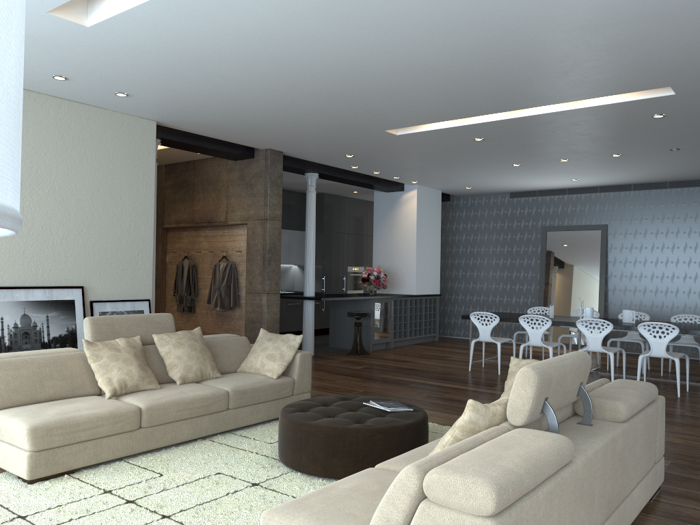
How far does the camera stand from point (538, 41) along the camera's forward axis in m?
4.31

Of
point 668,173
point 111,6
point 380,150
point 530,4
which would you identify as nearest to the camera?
point 530,4

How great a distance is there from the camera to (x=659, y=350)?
693 cm

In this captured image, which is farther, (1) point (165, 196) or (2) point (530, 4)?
(1) point (165, 196)

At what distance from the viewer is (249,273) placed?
843cm

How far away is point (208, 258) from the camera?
9.14 meters

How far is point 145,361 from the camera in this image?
4809 mm

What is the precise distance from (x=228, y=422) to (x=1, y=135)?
4610 millimetres

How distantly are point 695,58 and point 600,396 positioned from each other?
294 centimetres

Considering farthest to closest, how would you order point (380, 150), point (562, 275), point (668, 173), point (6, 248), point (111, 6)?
1. point (562, 275)
2. point (668, 173)
3. point (380, 150)
4. point (6, 248)
5. point (111, 6)

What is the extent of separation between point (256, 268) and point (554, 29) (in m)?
5.30

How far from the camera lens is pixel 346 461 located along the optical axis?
3770 mm

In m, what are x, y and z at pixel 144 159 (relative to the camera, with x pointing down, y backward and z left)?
(-1.14, -6.73, 2.28)

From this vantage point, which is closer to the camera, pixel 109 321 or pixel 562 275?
pixel 109 321

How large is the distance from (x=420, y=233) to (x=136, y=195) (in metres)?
6.04

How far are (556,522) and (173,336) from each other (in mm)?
3645

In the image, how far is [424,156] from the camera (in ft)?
28.2

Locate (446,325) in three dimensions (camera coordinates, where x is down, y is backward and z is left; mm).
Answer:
(1333, -12917, -2061)

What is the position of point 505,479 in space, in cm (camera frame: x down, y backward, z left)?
(68, -191, -49)

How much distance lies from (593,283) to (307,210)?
5.41m

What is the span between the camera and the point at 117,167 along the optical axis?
21.2 feet

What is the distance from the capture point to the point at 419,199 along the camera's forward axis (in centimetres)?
1140

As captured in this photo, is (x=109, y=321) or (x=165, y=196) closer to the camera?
(x=109, y=321)
